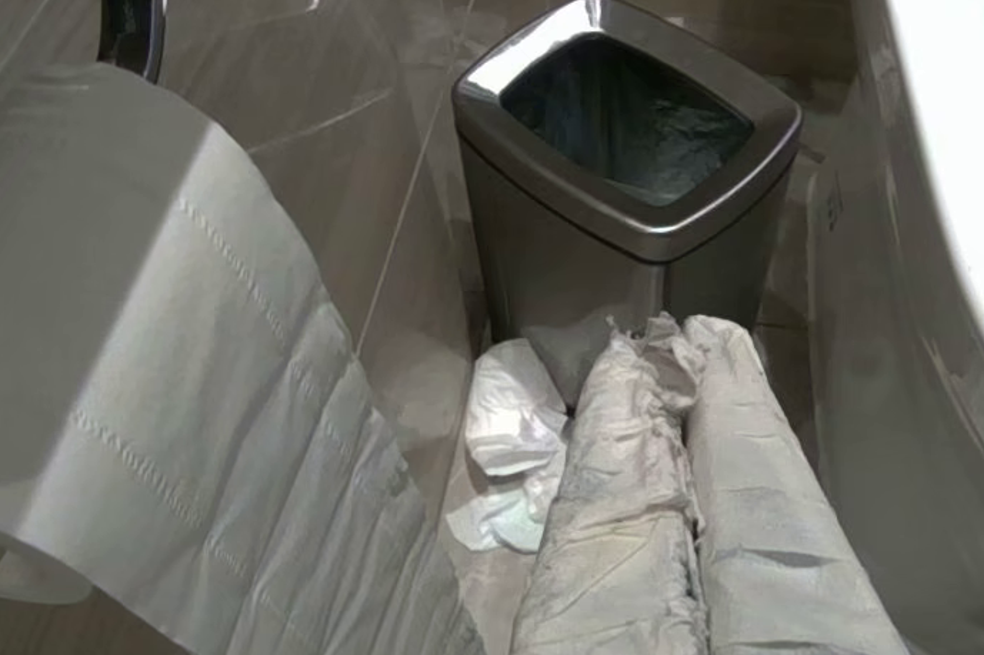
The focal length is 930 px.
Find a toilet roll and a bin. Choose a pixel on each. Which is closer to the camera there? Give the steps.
Toilet roll: pixel (87, 391), depth ≈ 19.0 cm
Bin: pixel (627, 134), depth ≈ 78.6 cm
Compare the depths: 19.0 < 78.6
Answer: toilet roll
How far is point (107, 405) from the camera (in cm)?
19.4
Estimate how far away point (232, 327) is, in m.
0.233
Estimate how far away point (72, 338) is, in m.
0.192
